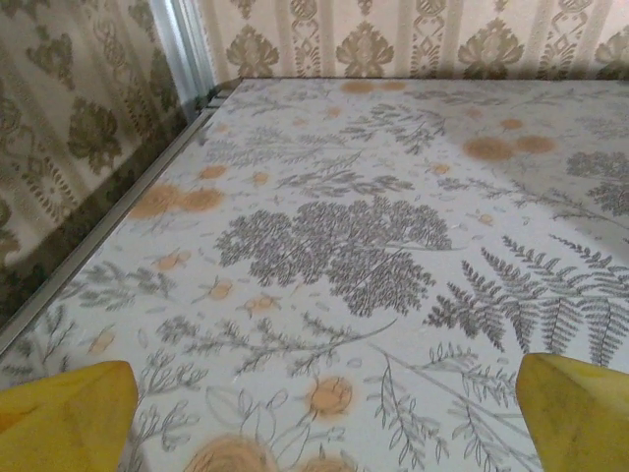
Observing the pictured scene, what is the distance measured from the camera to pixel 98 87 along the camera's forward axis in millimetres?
363

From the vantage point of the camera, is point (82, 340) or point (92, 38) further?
point (92, 38)

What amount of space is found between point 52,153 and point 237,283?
219 mm

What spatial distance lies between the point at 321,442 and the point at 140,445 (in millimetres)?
81

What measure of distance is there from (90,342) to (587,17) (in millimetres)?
525

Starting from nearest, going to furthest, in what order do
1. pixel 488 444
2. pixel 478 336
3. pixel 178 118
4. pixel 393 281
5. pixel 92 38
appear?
pixel 488 444
pixel 478 336
pixel 393 281
pixel 92 38
pixel 178 118

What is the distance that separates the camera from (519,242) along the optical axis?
0.243m

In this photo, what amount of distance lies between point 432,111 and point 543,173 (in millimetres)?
132

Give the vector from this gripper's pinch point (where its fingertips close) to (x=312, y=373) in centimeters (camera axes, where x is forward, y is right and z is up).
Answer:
(9.5, -0.5, -3.3)

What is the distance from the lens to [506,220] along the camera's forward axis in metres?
0.259

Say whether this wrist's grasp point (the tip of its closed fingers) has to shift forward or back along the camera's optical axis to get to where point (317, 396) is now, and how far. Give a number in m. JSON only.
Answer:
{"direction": "forward", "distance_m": 0.086}

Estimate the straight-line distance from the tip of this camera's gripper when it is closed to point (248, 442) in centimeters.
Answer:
9.8

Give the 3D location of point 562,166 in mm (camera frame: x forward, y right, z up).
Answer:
(300, 194, 55)

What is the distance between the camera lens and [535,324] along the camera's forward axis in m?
0.199

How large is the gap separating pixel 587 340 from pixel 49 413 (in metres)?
0.221

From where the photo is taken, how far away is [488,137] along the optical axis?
1.119 ft

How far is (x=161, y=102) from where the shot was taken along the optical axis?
460 millimetres

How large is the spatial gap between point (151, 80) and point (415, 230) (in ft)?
1.181

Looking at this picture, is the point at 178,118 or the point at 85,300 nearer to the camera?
the point at 85,300

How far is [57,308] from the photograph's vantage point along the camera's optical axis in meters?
0.231

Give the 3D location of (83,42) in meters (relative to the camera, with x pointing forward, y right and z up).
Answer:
(0.342, -0.212, 0.175)

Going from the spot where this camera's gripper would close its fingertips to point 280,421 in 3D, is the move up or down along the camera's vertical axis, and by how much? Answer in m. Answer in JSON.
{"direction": "down", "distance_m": 0.049}

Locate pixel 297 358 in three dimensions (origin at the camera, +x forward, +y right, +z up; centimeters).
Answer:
(19.5, -1.1, -6.2)

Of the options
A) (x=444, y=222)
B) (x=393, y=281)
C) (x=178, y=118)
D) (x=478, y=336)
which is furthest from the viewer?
(x=178, y=118)

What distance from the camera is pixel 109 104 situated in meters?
0.379

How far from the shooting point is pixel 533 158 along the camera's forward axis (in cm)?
31.1
